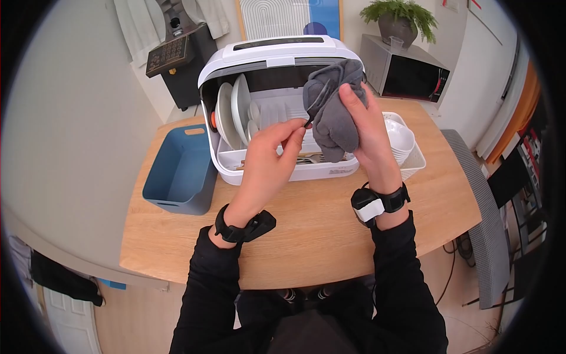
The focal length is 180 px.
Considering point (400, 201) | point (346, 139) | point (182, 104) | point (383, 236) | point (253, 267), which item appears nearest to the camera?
point (346, 139)

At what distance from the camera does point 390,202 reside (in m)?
0.229

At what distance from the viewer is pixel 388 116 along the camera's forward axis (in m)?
0.438

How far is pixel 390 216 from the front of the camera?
0.257 meters

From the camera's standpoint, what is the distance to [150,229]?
0.413m

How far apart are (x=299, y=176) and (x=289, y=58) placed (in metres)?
0.259

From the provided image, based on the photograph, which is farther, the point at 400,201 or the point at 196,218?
the point at 196,218

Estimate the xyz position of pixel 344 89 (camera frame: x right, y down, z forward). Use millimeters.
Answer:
(79, -95, 182)

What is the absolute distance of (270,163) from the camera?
0.216 metres

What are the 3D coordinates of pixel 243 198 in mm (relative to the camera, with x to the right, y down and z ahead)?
(-42, 34, 230)

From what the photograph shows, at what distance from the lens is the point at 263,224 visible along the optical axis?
10.79 inches

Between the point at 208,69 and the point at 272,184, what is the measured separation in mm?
277

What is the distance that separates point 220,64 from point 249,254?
405mm

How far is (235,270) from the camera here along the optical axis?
0.298 meters

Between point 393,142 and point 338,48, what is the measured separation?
256 mm

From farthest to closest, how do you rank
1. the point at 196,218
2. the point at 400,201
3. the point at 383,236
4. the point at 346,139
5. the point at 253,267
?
the point at 196,218 > the point at 253,267 > the point at 383,236 > the point at 400,201 > the point at 346,139

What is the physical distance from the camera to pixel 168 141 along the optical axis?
0.468 metres

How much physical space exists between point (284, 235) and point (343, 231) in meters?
0.132

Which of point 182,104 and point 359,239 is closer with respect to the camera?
point 359,239

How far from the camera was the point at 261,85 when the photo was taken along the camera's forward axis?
22.26 inches

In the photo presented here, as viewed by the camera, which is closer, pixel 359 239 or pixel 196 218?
pixel 359 239

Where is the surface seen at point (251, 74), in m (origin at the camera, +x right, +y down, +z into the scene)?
(-0.083, -0.328, 0.541)

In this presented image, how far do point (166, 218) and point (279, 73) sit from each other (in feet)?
1.914
